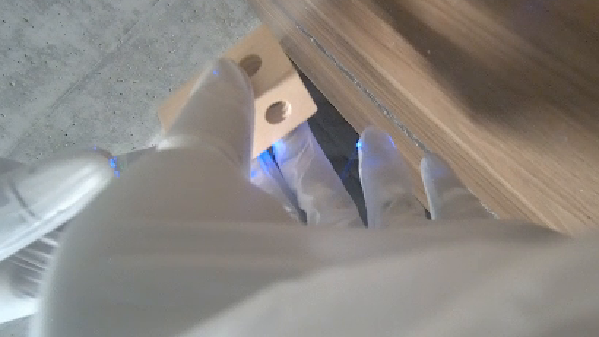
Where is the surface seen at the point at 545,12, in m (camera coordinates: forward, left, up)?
(0.102, -0.080, 0.046)

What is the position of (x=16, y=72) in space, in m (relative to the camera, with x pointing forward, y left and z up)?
(0.666, 0.498, 0.153)

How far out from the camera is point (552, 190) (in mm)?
159

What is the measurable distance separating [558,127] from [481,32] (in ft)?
0.162

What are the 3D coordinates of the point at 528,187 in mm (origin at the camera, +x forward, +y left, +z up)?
(180, -138, -10)

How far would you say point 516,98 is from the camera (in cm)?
14.0

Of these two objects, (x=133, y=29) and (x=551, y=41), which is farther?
(x=133, y=29)

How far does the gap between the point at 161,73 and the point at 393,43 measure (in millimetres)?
694

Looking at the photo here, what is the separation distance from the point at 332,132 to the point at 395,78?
42.8 centimetres

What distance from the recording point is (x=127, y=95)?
791 mm

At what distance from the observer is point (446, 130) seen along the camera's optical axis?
23.8cm

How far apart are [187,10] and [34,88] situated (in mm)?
316

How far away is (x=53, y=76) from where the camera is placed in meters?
0.698

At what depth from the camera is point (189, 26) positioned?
0.763m

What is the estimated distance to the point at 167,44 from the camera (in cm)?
76.3

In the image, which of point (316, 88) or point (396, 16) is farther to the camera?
point (316, 88)

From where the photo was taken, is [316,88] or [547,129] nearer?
[547,129]

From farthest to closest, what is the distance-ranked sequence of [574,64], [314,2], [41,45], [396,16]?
[41,45] > [314,2] > [396,16] > [574,64]

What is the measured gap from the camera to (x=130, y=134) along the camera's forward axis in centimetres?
85.8

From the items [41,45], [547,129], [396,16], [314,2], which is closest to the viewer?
[547,129]

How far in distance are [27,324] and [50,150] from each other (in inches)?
25.56

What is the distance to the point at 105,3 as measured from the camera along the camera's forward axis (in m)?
0.665

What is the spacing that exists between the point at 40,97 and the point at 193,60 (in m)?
0.295
